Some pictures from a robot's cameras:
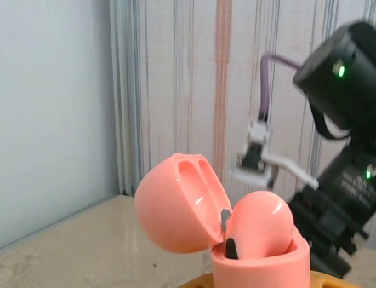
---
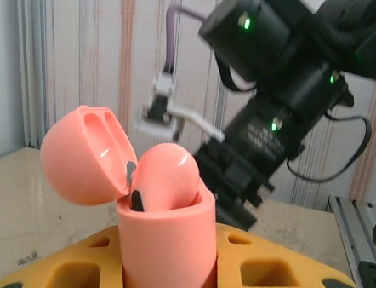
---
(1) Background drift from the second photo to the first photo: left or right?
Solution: right
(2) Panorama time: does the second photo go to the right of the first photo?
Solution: yes
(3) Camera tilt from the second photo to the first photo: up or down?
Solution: up
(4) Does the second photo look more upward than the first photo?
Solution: no
